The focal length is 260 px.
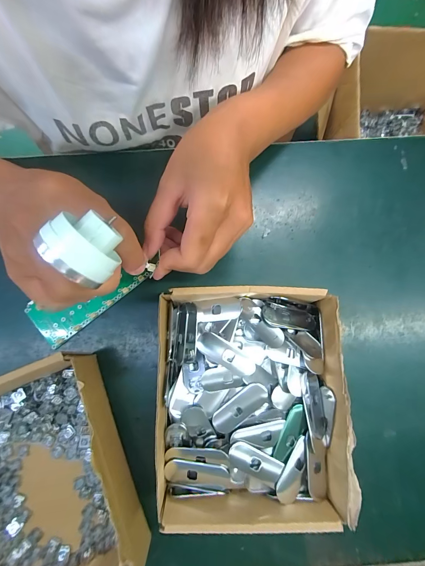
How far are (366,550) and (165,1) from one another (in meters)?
0.438

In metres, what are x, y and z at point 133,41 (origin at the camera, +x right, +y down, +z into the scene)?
(-0.055, -0.170, 0.185)

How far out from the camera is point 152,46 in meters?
0.190

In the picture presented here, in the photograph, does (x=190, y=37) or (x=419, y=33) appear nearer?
(x=190, y=37)

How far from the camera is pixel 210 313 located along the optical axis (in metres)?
0.227

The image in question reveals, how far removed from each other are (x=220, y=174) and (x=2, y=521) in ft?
1.067

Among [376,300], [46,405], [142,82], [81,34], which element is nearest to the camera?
[81,34]

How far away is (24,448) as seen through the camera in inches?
8.92

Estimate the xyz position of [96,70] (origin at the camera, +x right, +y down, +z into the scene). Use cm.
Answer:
(-8.6, -15.9, 19.6)

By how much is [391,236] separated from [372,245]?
0.072 ft

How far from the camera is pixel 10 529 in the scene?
21.2 centimetres

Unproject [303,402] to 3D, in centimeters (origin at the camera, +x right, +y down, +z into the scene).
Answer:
(7.3, 9.6, 21.0)

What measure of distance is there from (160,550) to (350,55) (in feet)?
1.636

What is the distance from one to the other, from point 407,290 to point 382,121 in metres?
1.143

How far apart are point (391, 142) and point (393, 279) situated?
156 mm

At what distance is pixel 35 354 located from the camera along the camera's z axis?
247 mm

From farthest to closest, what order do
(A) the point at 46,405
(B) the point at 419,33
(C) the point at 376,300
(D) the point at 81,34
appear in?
(B) the point at 419,33, (C) the point at 376,300, (A) the point at 46,405, (D) the point at 81,34

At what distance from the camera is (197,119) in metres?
0.259

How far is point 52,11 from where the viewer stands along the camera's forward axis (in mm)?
163

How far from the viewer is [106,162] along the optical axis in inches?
11.67

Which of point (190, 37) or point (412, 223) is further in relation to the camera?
point (412, 223)

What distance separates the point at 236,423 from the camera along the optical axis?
0.206 m

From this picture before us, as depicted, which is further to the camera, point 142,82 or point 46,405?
point 46,405
